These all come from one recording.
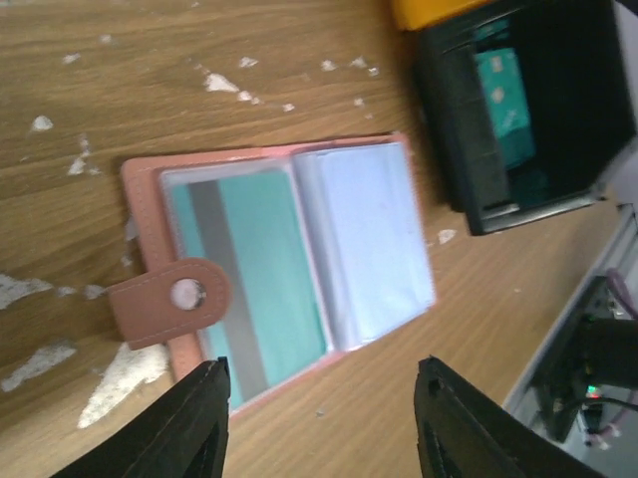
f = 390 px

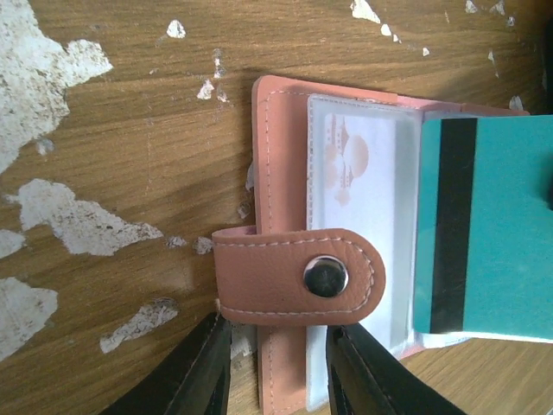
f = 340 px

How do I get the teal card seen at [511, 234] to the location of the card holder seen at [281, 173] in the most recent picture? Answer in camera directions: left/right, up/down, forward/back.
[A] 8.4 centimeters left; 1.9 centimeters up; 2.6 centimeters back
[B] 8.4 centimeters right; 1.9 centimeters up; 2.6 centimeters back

A

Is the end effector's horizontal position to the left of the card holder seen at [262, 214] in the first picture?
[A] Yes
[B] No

B

